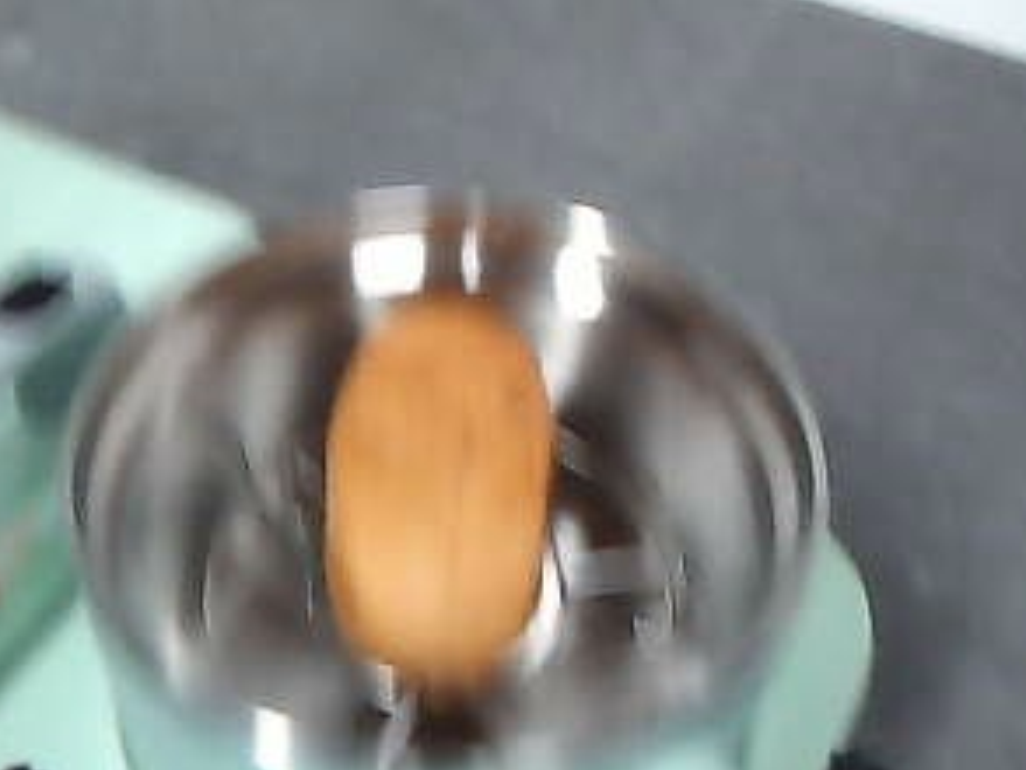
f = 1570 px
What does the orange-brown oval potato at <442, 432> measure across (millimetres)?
46 mm
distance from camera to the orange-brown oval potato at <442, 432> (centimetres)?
33.1 cm
